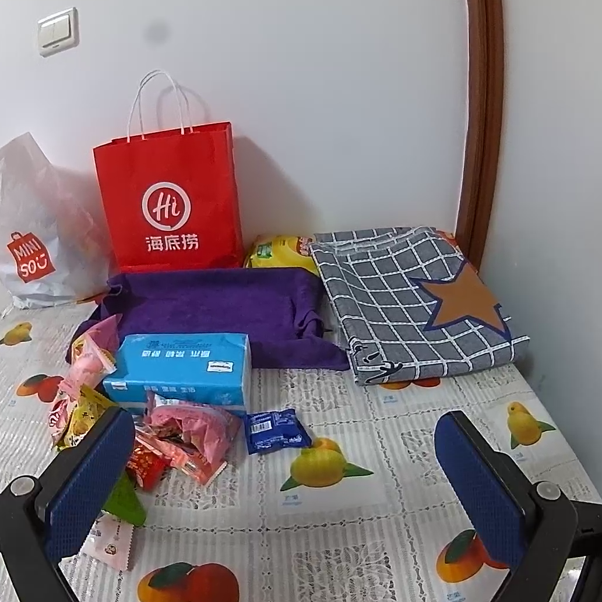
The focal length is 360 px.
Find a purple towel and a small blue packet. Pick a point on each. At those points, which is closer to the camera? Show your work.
Purple towel: at (271, 305), depth ≈ 55.6 cm
Small blue packet: at (278, 429), depth ≈ 34.1 cm
Compare the depths: 34.1 < 55.6
Closer: small blue packet
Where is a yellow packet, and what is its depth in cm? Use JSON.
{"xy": [271, 250], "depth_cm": 63.3}
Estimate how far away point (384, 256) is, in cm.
60.8
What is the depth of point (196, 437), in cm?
30.8
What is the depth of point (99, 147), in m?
0.480
